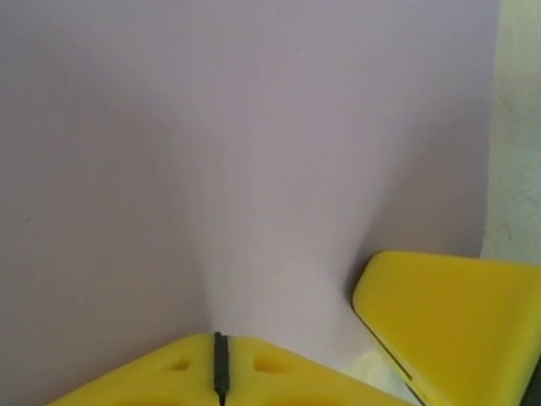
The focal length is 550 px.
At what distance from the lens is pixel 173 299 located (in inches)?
3.54

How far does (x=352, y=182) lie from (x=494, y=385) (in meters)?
0.046

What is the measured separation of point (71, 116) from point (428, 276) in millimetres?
81

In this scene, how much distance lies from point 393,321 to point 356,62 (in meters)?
0.054

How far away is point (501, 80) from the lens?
0.167 metres

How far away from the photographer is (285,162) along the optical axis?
0.336 feet

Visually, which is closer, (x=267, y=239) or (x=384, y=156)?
(x=267, y=239)

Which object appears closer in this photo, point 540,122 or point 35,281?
point 35,281

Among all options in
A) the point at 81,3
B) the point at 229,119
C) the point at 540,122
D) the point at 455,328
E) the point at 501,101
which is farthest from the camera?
the point at 540,122

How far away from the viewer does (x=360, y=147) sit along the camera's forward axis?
4.71 inches

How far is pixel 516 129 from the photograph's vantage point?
7.24 inches

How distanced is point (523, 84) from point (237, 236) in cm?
12.7

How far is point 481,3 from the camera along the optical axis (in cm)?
14.7

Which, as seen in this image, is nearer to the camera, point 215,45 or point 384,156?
point 215,45

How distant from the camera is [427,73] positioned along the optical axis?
0.439ft

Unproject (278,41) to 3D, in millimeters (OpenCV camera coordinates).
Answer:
(1, -28, 94)

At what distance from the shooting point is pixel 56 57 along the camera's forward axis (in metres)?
0.065

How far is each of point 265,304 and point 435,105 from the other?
0.227 feet

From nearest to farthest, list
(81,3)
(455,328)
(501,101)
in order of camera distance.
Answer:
(81,3), (455,328), (501,101)

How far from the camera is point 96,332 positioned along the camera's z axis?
8.0 cm

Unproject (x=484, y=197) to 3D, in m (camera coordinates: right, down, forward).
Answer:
(0.066, -0.002, 0.177)

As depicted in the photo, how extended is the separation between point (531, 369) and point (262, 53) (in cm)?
7.3

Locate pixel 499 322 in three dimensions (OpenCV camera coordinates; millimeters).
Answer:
(42, 22, 107)
